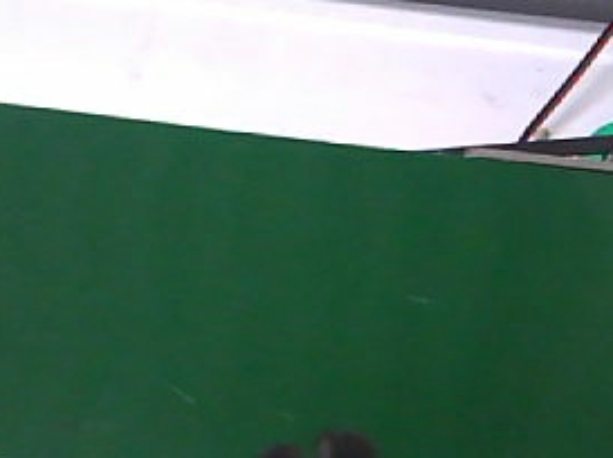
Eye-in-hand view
### nearer the camera? the spot at pixel (x=46, y=59) or the spot at pixel (x=391, y=292)
The spot at pixel (x=391, y=292)

### Range to the spot at pixel (x=203, y=205) in millimeters?
380 mm

### Estimate how far from the lens the spot at pixel (x=310, y=205) is. Report lengths in millimeters.
383 mm

### How far into the scene is the spot at pixel (x=400, y=272), counting from the camera in millimeters?
366 mm

### Find the depth of the spot at pixel (x=19, y=306). Report lengths in millimeters.
347 mm

### Depth estimate for the spot at pixel (x=290, y=425), please. Report lengths in millimeters.
325 mm

